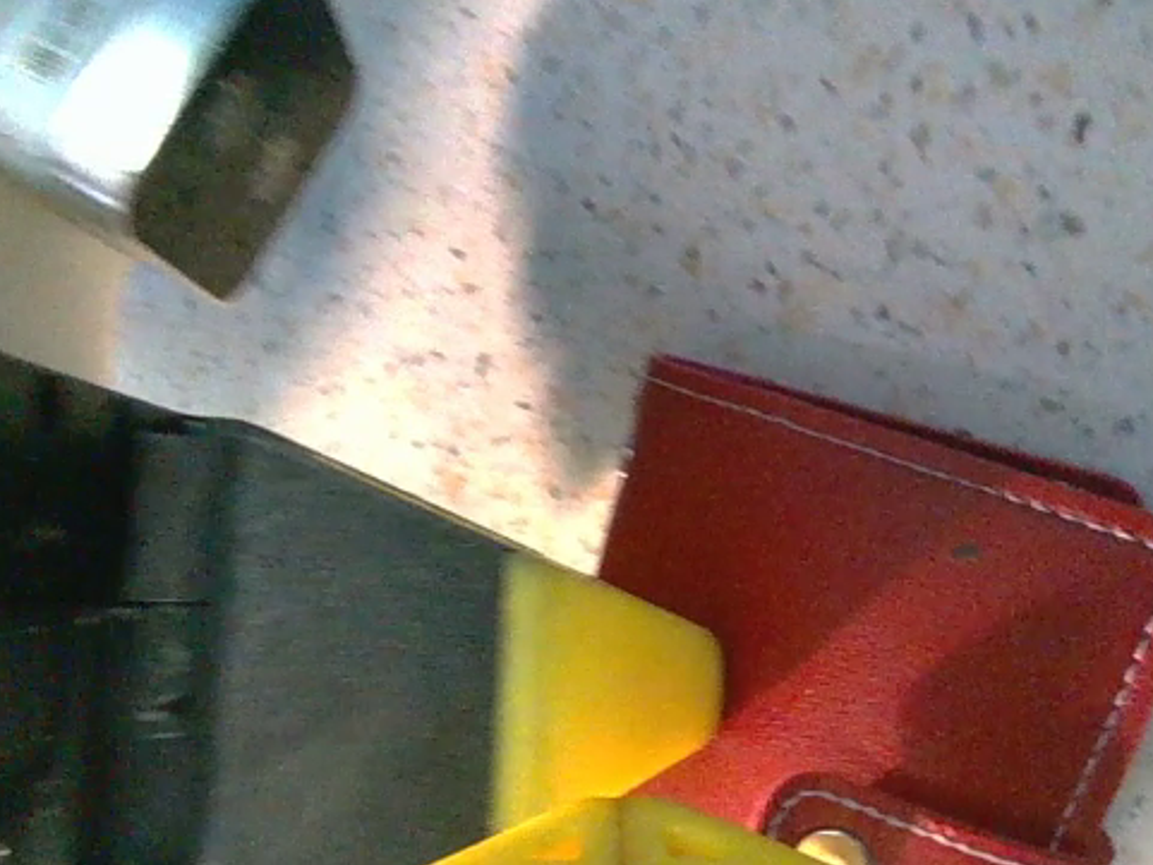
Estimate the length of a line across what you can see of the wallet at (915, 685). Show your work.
Physical size ≈ 7.2 cm
Edge pixels: (604, 578), (1128, 759)
Size in pixels = sqrt((1128 - 604)^2 + (759 - 578)^2) = 554 px
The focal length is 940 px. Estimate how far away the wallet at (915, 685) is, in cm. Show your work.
Depth = focal length * physical size / size in pixels = 940 * 7.2 / 554 = 12.2 cm
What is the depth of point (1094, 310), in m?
0.12
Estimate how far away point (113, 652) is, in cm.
10.8
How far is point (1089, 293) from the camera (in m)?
0.12
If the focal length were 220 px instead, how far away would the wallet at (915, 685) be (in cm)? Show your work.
Depth = focal length * physical size / size in pixels = 220 * 7.2 / 554 = 2.9 cm
